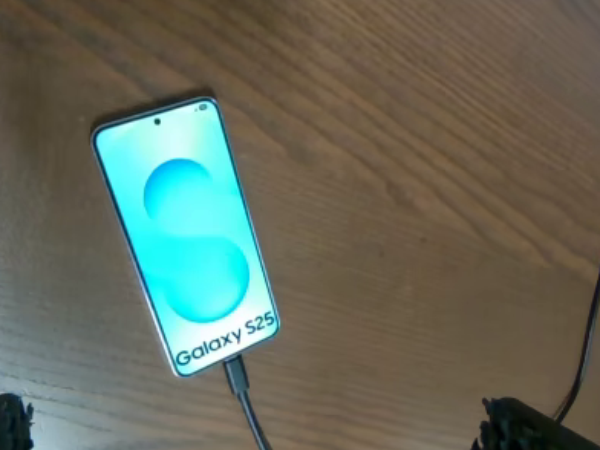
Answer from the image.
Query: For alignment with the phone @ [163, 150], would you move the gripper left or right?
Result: Easy: left.
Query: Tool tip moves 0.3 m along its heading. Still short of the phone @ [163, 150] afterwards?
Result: no
